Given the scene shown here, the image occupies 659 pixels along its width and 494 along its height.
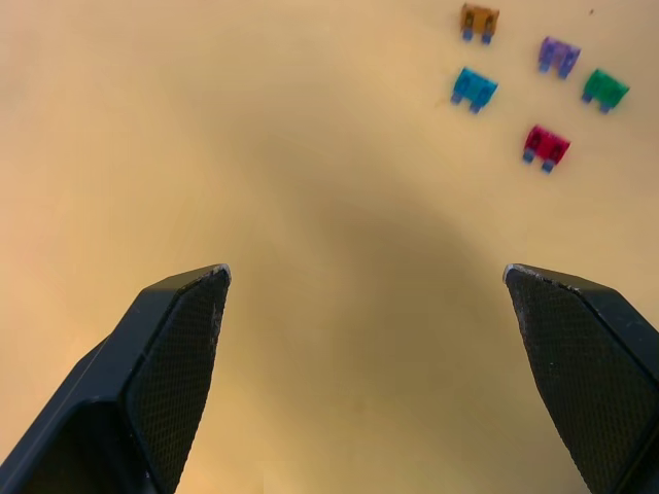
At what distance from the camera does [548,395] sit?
0.081m

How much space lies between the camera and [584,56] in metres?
0.211

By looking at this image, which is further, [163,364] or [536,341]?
[536,341]

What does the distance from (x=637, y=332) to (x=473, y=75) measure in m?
0.165

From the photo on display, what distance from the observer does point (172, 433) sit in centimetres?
6.9

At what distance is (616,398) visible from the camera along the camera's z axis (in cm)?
6.4

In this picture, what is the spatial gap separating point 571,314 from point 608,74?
193mm

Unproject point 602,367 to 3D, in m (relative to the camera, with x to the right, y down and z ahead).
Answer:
(0.047, 0.021, 0.067)

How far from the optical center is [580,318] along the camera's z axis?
73 millimetres

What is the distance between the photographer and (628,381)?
0.062 m

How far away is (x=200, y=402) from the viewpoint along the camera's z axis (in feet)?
0.270

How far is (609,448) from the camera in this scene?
0.209 ft

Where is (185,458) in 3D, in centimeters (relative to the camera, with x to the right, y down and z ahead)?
(-2.7, 4.1, 7.5)

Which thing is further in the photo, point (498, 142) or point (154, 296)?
point (498, 142)

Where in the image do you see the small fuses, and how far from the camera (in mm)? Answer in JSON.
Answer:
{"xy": [559, 55], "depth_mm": 205}
